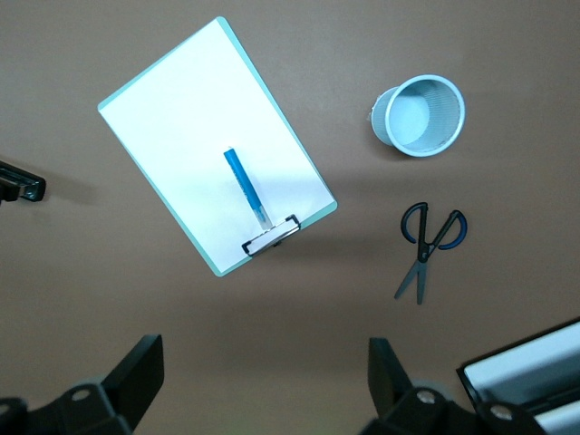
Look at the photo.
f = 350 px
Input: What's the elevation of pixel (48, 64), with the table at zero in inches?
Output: roughly 0.0 inches
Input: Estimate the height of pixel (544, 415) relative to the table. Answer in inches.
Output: roughly 4.4 inches
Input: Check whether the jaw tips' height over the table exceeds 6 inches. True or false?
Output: true
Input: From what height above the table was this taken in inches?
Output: roughly 20.2 inches
